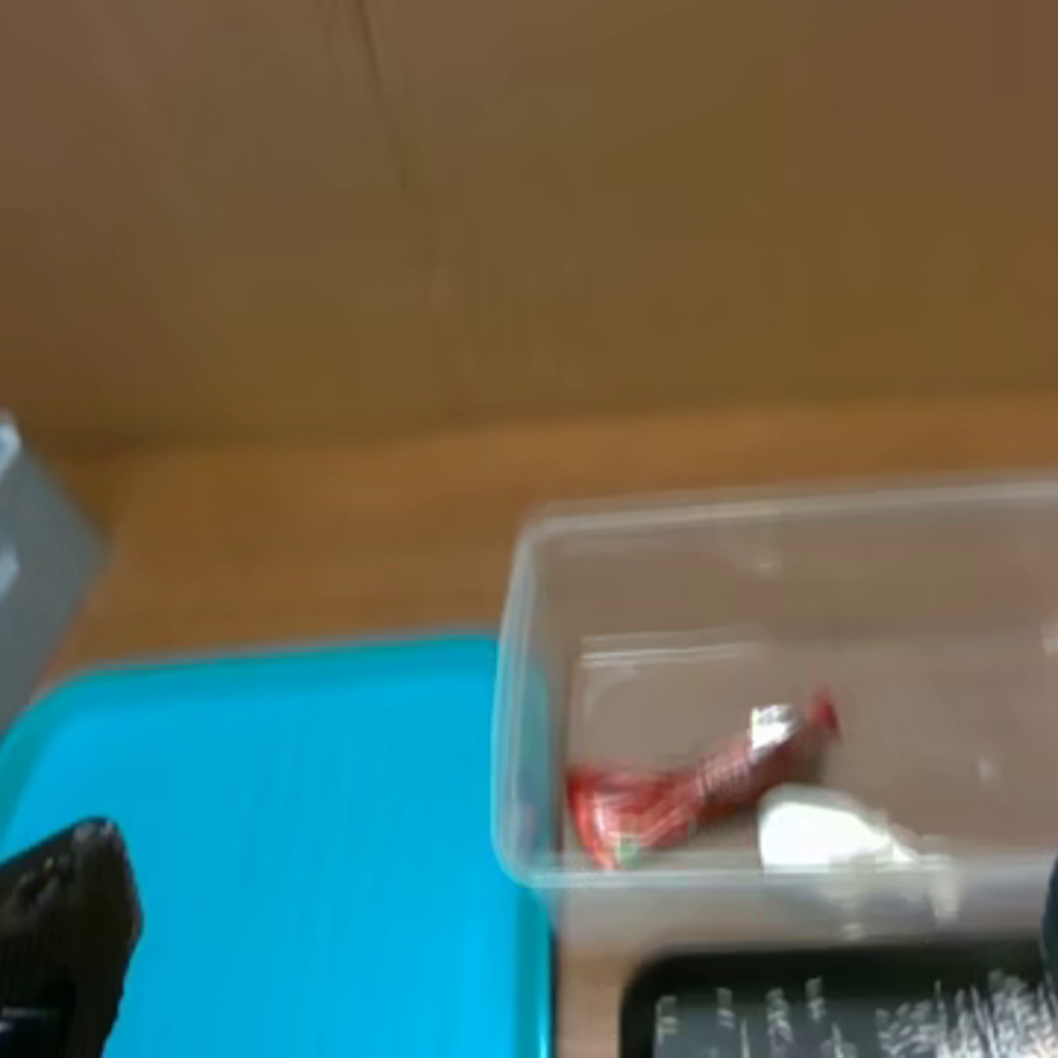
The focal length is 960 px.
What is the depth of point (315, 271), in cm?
61.0
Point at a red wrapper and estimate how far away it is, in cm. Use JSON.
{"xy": [636, 809], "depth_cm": 44.7}
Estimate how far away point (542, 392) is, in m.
0.678
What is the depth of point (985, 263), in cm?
58.9
